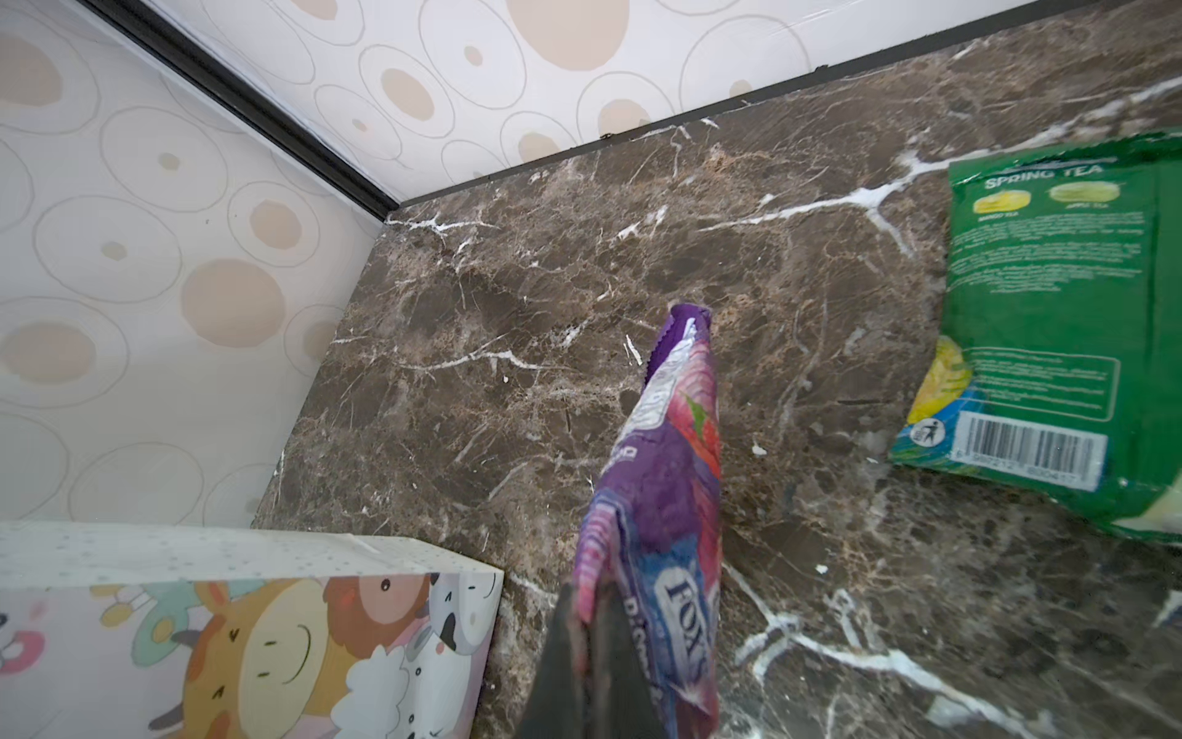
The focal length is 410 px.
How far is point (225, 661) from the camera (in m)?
0.155
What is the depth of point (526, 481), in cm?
29.7
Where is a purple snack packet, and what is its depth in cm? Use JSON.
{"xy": [650, 542], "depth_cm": 9.1}
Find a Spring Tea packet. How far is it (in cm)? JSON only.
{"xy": [1048, 398], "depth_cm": 14.4}
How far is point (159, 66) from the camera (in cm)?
46.5
